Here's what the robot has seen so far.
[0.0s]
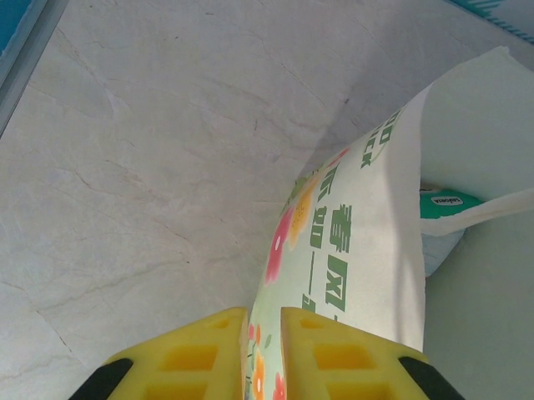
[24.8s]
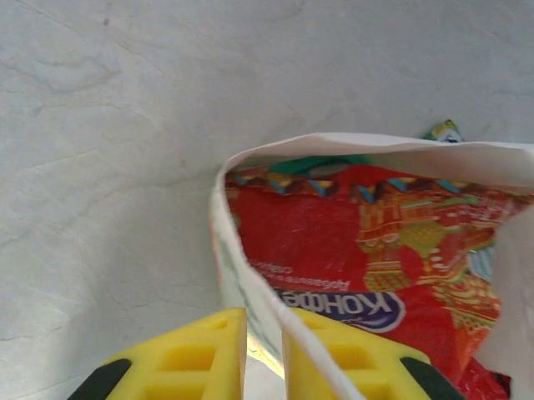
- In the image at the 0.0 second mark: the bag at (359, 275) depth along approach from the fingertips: 2 cm.
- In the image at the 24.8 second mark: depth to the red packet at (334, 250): 19 cm.
